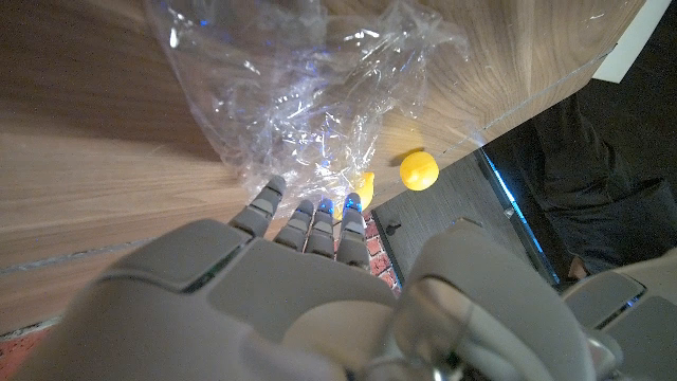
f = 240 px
Measured across, the lemon at pixel (419, 169) comes to 2 inches.
